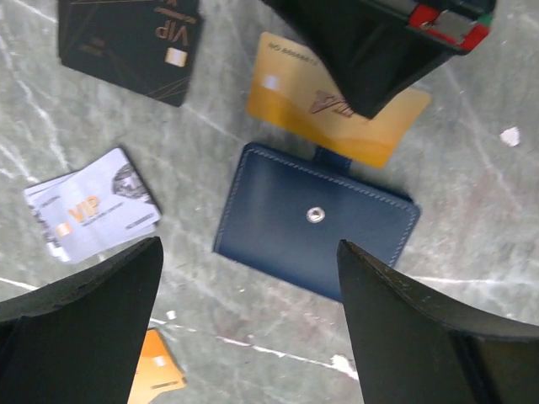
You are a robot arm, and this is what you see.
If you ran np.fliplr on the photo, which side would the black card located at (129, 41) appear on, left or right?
Right
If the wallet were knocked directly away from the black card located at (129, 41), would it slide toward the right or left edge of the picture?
Right
